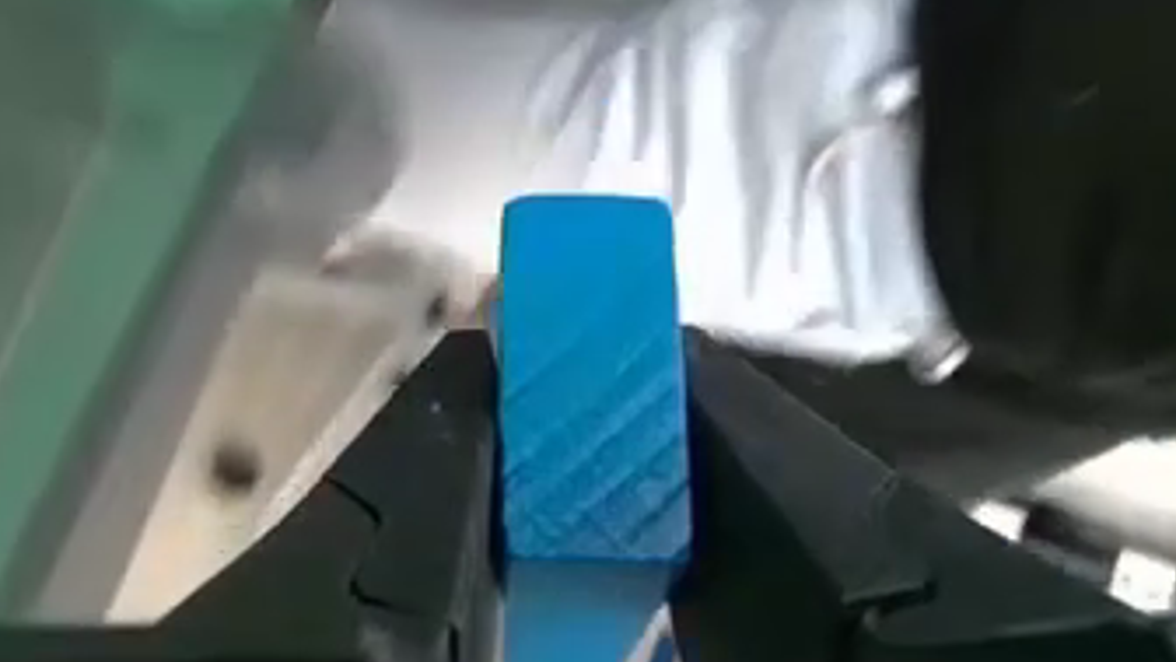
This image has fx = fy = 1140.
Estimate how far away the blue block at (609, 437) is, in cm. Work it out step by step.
Physical size ≈ 1.3 cm
Edge pixels: (502, 437), (684, 437)
Size in the image = 684 − 502 = 182 px
Depth = focal length × physical size / size in the image = 1140 × 1.3 / 182 = 8.1 cm
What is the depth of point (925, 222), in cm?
48.5
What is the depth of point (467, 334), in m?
0.099
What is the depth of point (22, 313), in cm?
25.5
